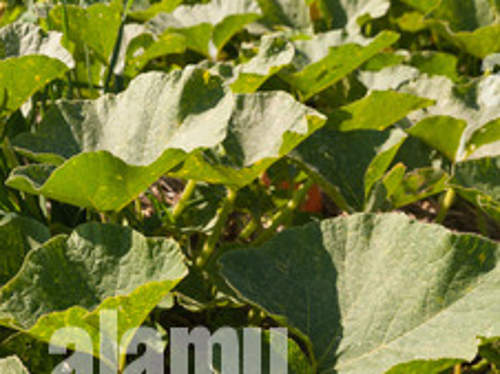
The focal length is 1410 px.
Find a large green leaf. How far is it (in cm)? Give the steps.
Pixel: (122, 138)
Edges: (9, 184), (228, 94)
Size in the image = sqrt((228 - 9)^2 + (184 - 94)^2) = 237 px
True size ≈ 27.3 cm
Depth = focal length * true size / size in the image = 1410 * 27.3 / 237 = 162.4 cm
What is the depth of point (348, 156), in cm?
174.7
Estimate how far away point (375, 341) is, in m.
1.487
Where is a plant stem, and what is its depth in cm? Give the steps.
Pixel: (215, 229)
Edges: (200, 266), (233, 189)
Size in the image = sqrt((233 - 200)^2 + (266 - 189)^2) = 84 px
True size ≈ 10.5 cm
Depth = focal length * true size / size in the image = 1410 * 10.5 / 84 = 176.2 cm
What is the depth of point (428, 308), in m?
1.487
